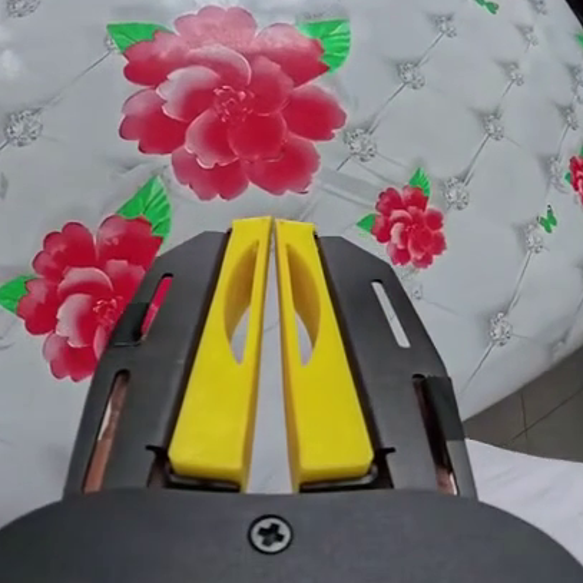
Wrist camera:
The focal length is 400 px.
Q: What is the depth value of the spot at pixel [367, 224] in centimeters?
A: 37.6 centimeters
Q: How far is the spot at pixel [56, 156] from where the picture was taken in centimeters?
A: 30.1 centimeters
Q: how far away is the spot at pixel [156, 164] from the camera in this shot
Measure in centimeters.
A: 32.6 centimeters
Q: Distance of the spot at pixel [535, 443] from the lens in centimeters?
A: 139.3 centimeters
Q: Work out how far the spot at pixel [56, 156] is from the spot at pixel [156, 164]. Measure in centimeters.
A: 9.1 centimeters
